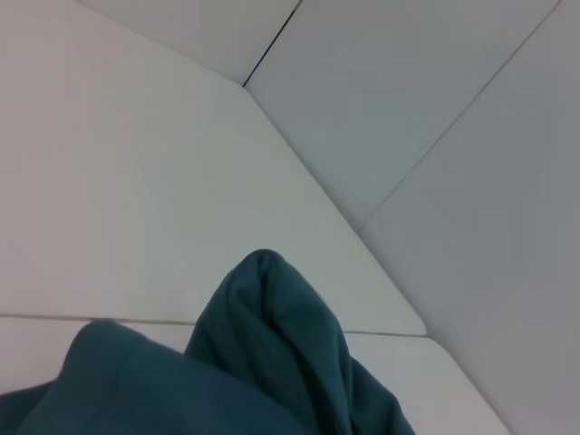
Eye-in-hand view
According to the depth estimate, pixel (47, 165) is 18.1 inches from the camera.
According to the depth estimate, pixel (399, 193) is 31.4 inches from the camera.
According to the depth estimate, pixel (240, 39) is 38.7 inches from the camera.
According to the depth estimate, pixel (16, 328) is 12.5 inches from the camera.
